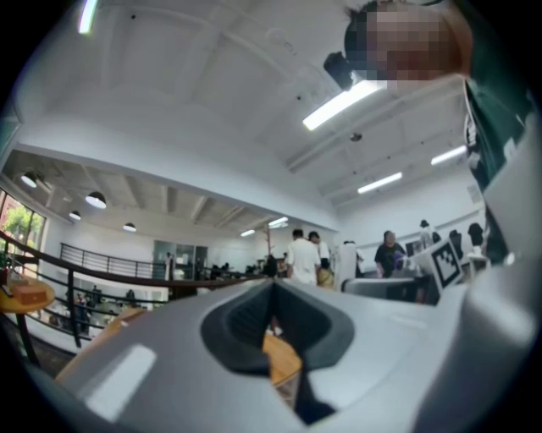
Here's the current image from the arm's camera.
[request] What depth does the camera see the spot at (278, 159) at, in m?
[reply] 3.003 metres.
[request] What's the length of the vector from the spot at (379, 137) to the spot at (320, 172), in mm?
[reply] 1817 millimetres.
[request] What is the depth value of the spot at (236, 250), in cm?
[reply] 643.2 centimetres.
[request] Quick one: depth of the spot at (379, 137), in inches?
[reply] 87.4 inches.
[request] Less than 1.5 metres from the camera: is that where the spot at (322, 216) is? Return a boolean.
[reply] False
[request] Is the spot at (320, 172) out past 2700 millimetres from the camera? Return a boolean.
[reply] True
